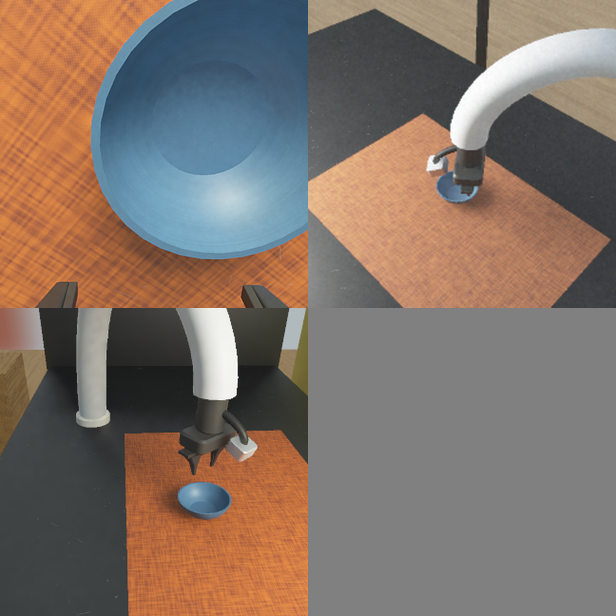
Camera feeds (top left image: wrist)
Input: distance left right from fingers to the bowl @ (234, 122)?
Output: Probably 3.7 cm right.
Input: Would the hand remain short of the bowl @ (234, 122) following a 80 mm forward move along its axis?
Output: no
